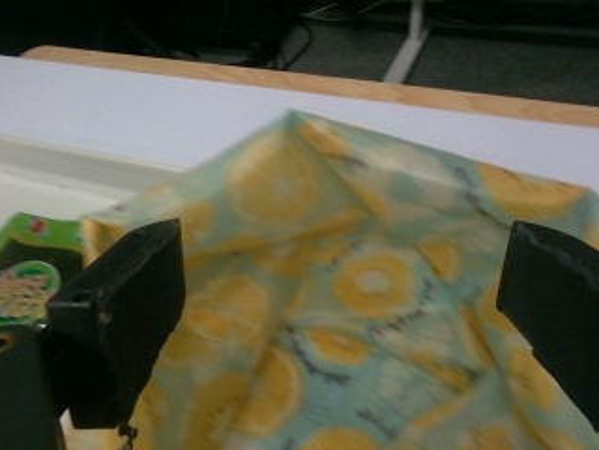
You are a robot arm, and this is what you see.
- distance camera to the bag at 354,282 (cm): 25
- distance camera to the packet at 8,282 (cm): 28
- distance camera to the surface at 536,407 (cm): 17
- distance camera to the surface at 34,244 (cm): 29
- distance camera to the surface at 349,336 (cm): 24
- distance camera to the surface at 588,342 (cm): 7
